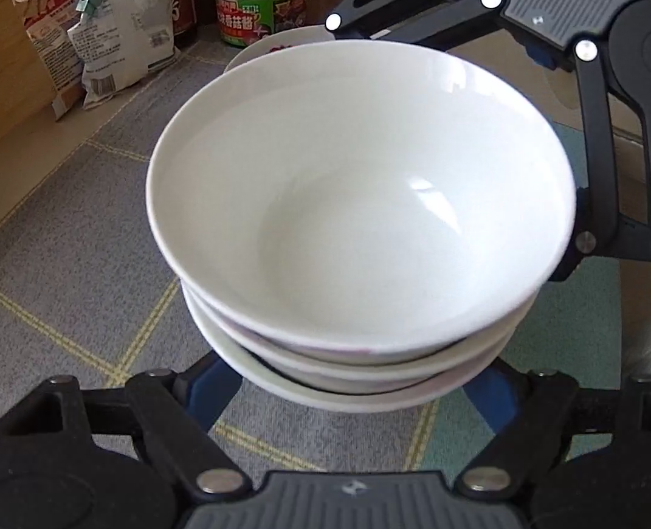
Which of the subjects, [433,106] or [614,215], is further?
[433,106]

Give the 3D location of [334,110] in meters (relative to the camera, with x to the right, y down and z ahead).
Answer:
(0.003, -0.052, 0.147)

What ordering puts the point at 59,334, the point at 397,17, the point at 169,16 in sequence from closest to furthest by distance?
the point at 397,17, the point at 59,334, the point at 169,16

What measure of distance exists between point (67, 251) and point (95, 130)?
13.6cm

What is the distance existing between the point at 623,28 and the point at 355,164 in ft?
0.34

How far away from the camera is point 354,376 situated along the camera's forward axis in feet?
0.29

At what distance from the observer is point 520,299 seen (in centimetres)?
8.0

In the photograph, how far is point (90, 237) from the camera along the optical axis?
0.27 metres

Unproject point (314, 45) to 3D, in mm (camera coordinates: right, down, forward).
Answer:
(-4, -72, 137)

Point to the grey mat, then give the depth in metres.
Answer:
(24,270), 0.256 metres

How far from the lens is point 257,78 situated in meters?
0.14

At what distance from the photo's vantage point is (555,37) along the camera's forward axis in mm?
119

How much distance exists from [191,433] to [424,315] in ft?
0.24

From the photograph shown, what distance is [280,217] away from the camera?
0.476 ft

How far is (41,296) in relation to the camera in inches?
9.62

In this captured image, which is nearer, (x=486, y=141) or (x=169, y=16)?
(x=486, y=141)

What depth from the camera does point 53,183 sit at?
0.30 m

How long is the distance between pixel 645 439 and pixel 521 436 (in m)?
0.02
